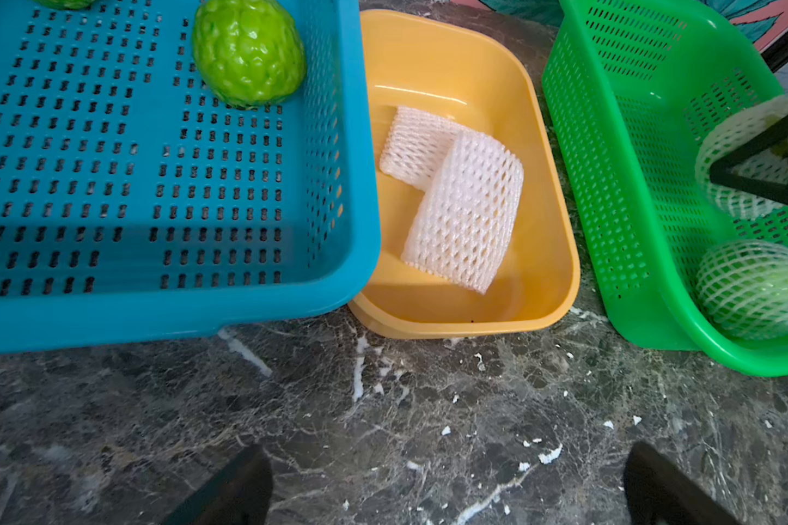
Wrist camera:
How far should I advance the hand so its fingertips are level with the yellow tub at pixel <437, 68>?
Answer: I'd say 12.0 inches.
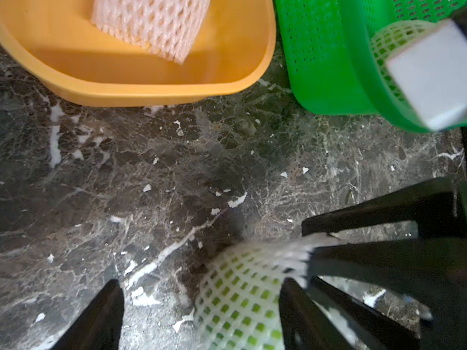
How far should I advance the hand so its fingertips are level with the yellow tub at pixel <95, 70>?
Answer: I'd say 4.8 inches.
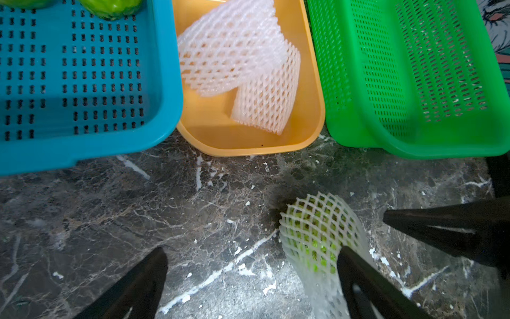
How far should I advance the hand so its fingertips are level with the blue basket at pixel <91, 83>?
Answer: I'd say 5.9 inches.
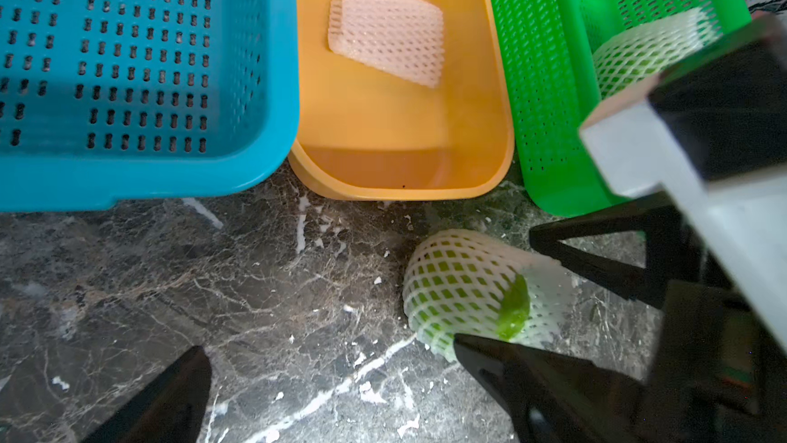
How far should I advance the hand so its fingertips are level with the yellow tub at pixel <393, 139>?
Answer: I'd say 7.2 inches.
